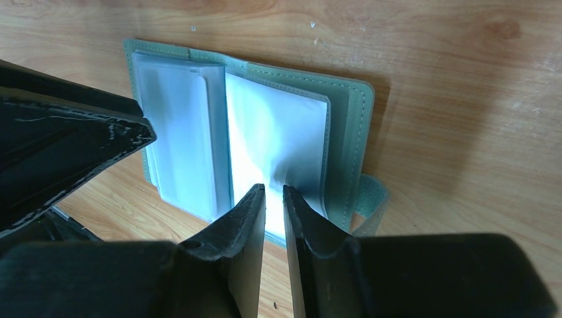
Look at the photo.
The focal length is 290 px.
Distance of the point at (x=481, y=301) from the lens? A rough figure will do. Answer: 3 centimeters
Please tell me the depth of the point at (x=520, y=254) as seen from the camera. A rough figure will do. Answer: 3 centimeters
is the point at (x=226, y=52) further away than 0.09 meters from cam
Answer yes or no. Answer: yes
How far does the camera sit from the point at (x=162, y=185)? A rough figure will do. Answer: 19 centimeters
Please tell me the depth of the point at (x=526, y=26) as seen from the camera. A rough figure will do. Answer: 8 centimeters
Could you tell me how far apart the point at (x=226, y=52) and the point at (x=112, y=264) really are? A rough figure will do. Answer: 13 centimeters
